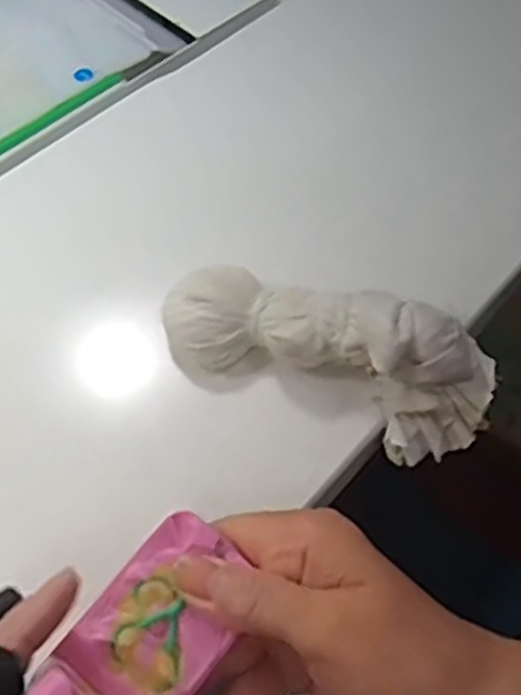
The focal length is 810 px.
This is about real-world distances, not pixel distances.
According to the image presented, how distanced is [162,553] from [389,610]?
0.082 meters

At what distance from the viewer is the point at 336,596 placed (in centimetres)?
28.0

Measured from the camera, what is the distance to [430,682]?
0.888 feet

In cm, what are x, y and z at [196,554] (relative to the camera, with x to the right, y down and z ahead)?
(-2.2, 7.1, 29.8)

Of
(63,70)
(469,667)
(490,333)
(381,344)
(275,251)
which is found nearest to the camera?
(469,667)

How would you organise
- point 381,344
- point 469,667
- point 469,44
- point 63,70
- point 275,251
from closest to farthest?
point 469,667 → point 381,344 → point 63,70 → point 469,44 → point 275,251

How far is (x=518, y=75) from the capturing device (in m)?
0.638

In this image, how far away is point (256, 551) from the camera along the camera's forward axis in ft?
0.997

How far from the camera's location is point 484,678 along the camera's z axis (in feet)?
0.904

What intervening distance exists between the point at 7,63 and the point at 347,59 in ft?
1.072

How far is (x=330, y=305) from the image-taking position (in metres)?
0.382

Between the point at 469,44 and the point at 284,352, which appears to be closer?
the point at 284,352

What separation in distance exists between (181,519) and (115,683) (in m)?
0.055

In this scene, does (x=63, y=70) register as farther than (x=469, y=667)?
Yes

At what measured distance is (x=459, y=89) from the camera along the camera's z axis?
68.1 centimetres

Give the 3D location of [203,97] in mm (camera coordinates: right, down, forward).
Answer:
(-53, -231, 736)

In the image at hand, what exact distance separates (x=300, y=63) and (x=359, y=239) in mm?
189

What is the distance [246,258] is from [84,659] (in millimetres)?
556

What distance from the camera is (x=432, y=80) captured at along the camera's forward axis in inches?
27.01

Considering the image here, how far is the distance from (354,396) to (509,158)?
0.404m

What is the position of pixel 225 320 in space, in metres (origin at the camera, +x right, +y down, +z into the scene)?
(-0.016, -0.013, 0.389)

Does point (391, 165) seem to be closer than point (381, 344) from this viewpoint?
No

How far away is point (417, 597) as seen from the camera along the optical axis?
287 millimetres
